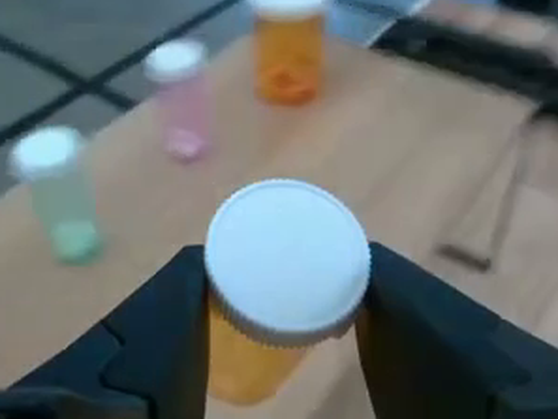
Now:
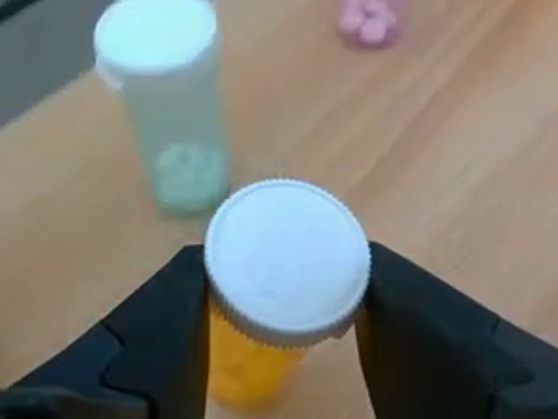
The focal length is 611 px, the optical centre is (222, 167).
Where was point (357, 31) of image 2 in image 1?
[177, 151]
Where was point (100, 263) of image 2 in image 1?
[21, 297]
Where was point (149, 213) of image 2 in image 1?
[51, 267]
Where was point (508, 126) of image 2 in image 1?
hidden
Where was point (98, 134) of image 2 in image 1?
[18, 226]
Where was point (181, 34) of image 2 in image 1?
[60, 151]
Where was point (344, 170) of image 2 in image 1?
[171, 231]
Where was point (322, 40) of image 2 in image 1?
[161, 160]
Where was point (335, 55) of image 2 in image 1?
[169, 168]
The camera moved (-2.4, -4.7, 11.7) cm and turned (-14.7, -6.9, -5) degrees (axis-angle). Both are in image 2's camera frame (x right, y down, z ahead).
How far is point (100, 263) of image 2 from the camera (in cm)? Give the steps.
In image 1: (21, 297)
Lens distortion: small
Corrected for the turn = (21, 297) rotated by (14.7, 6.9, 5) degrees = (99, 123)
Disparity in y = 123 − 263 = -140 px
Pixels from centre = 123 − 167 = -44 px
Depth = (focal length × move down − pixels from centre × move ahead) / disparity = (611 × (-4.7) − (-44) × 11.7) / (-140) = (-2871.7 − (-514.8)) / (-140) = -2356.9 / (-140) = 16.8 cm
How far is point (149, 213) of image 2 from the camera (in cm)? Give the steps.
In image 1: (51, 267)
Lens distortion: small
Corrected for the turn = (51, 267) rotated by (14.7, 6.9, 5) degrees = (128, 97)
Disparity in y = 97 − 213 = -116 px
Pixels from centre = 97 − 167 = -70 px
Depth = (focal length × move down − pixels from centre × move ahead) / disparity = (611 × (-4.7) − (-70) × 11.7) / (-116) = (-2871.7 − (-819)) / (-116) = -2052.7 / (-116) = 17.7 cm
